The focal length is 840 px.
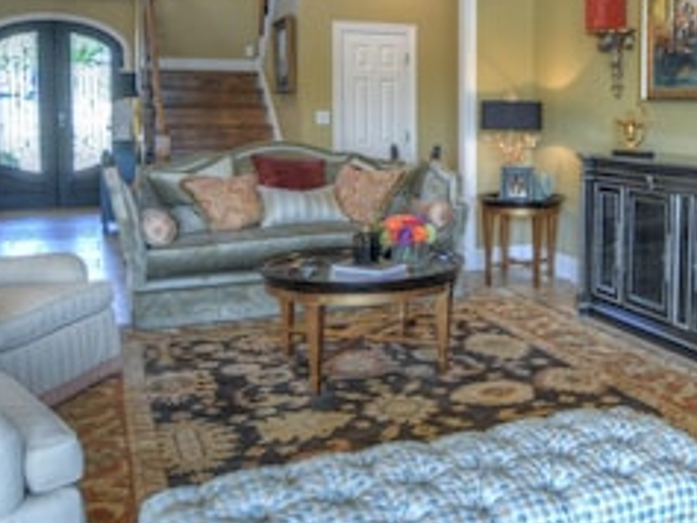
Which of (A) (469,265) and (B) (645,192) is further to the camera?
(A) (469,265)

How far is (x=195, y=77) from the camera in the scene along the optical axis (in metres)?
10.5

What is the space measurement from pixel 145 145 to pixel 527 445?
857 cm

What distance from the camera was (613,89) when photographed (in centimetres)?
558

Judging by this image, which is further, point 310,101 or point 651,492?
point 310,101

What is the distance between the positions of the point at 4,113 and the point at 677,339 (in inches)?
420

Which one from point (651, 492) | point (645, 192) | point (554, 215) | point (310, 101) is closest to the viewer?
point (651, 492)

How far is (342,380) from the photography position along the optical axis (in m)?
4.22

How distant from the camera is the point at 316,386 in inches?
159

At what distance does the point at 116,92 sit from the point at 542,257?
7.98 meters

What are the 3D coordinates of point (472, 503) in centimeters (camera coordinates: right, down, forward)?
(28, 52, 190)

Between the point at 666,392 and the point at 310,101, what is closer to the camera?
the point at 666,392

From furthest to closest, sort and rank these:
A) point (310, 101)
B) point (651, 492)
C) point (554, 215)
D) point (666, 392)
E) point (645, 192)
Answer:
point (310, 101) > point (554, 215) > point (645, 192) > point (666, 392) > point (651, 492)

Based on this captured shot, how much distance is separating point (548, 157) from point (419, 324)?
88.7 inches

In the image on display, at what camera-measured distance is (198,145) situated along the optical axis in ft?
32.6

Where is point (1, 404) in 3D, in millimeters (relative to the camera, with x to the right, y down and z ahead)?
(-905, 370, 2677)

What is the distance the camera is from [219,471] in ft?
10.7

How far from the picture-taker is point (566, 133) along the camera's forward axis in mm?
6301

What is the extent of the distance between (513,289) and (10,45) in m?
9.10

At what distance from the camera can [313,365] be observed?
400 centimetres

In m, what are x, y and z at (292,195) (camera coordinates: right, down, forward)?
(-0.33, -0.48, 6.09)

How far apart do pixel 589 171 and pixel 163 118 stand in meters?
6.15

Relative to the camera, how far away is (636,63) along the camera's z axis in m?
5.27
